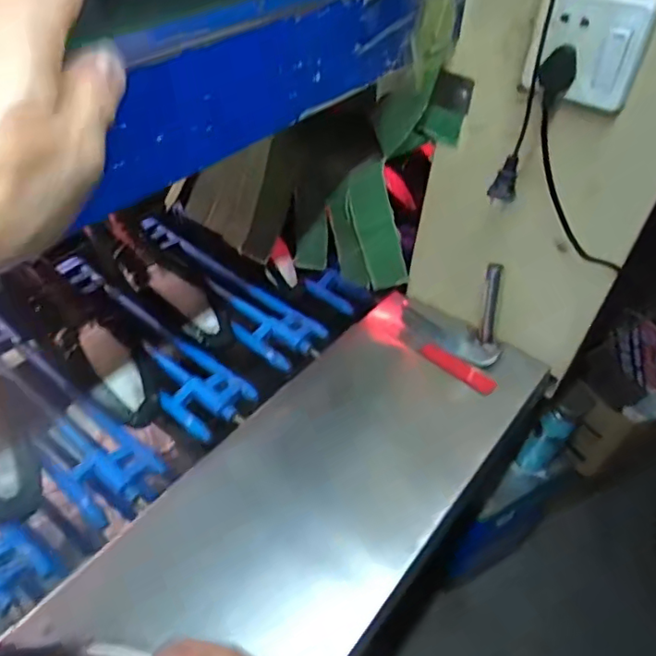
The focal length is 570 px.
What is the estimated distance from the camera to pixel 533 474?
1.087 m

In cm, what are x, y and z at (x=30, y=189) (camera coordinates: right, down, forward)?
(-8.6, -4.0, 16.4)

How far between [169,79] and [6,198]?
0.196 metres

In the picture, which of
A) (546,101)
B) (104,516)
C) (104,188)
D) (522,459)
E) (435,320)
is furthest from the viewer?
(522,459)

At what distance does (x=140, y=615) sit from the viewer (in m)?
0.690

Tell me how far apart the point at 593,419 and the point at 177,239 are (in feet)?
3.010

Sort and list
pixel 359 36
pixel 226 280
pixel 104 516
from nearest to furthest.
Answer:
pixel 359 36 → pixel 104 516 → pixel 226 280

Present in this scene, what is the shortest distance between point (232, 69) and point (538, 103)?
0.325 meters

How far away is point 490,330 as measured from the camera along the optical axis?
0.742 m

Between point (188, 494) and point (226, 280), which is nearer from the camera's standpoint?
point (188, 494)

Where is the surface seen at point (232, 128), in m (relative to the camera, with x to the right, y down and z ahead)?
(-0.063, -0.132, 0.378)

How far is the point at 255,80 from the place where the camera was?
1.236 feet

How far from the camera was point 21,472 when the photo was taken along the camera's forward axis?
60.3 centimetres

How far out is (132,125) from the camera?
0.316 meters

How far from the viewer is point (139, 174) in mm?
330

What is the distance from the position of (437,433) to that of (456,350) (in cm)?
17.1

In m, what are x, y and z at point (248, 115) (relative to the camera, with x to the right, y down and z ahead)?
(-0.054, -0.144, 0.386)

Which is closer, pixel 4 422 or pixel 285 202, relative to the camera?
pixel 4 422

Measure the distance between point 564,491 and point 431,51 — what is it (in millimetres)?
1096

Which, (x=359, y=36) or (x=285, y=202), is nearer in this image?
(x=359, y=36)

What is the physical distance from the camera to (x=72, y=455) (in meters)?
0.632

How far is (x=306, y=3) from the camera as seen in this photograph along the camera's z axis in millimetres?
376

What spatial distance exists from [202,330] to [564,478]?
3.081 feet
